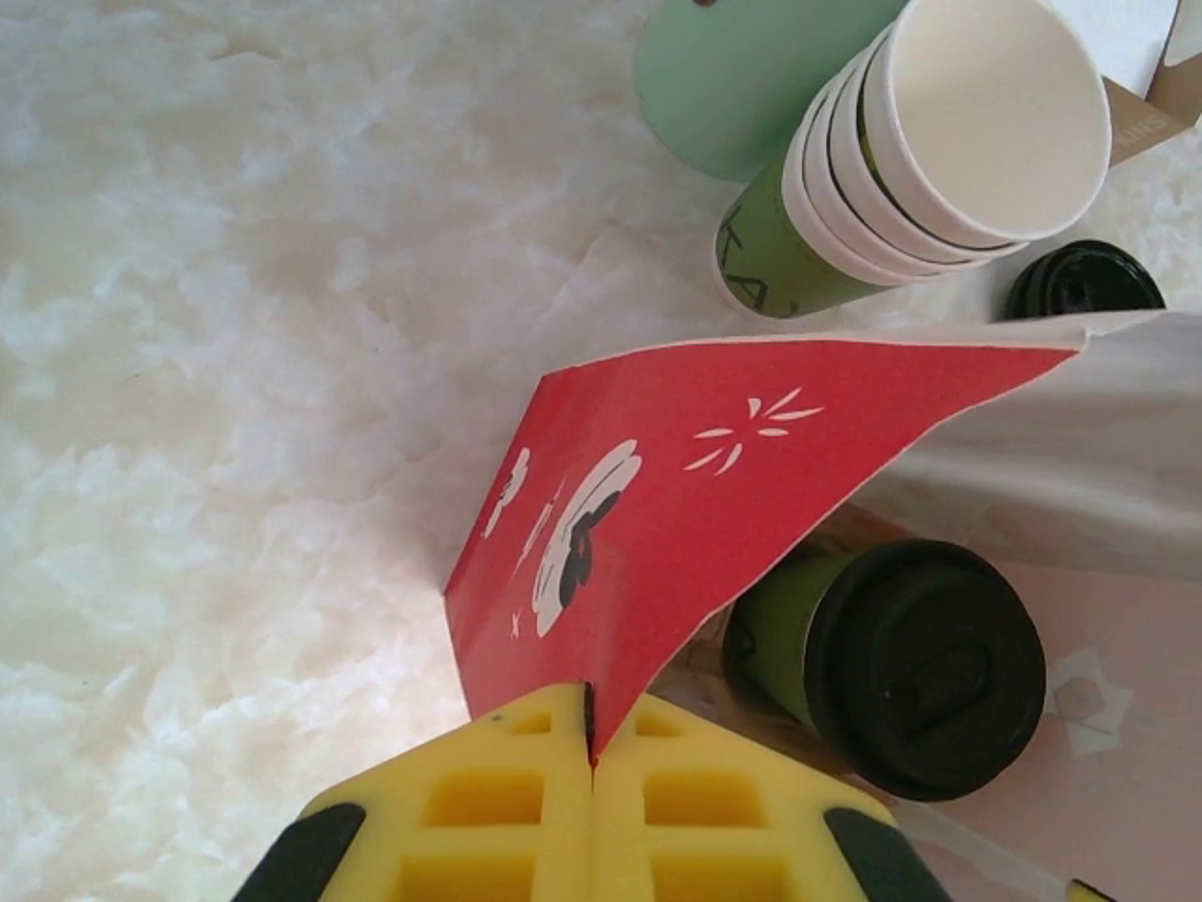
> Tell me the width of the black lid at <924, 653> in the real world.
Around 8.1 centimetres across.
